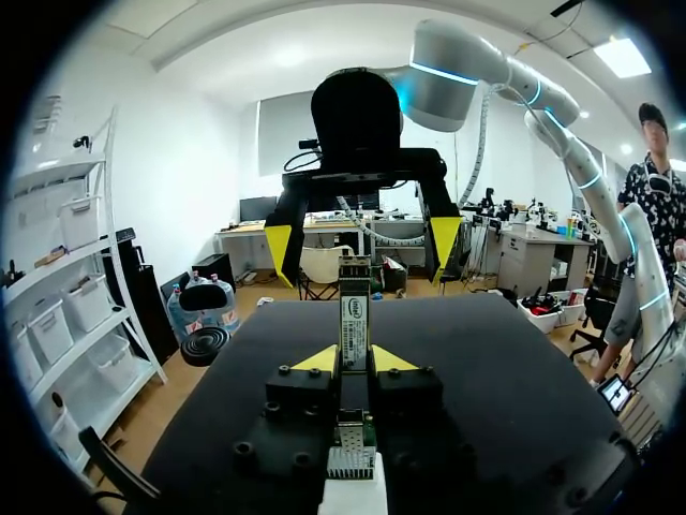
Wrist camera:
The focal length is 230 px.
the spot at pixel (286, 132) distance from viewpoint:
2.63m.
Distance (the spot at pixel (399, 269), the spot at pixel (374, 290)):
0.32m.
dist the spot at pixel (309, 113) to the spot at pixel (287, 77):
0.62m.
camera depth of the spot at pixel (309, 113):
2.53m.
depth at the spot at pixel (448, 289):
2.37m.
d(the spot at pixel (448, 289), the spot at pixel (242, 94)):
3.65m.
